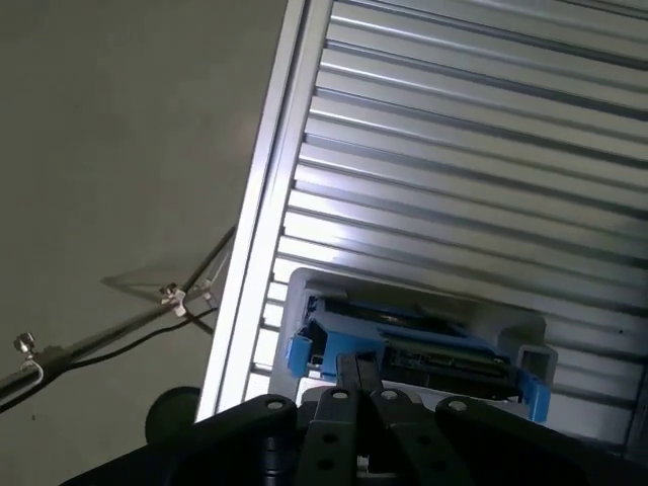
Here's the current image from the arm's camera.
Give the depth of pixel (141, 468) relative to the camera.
approximately 3.2 inches
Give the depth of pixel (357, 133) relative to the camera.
approximately 13.4 inches
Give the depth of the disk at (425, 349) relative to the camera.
approximately 7.4 inches
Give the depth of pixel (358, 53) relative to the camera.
approximately 13.4 inches
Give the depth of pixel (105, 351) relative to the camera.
approximately 46.3 inches
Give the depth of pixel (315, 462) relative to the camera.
approximately 3.2 inches
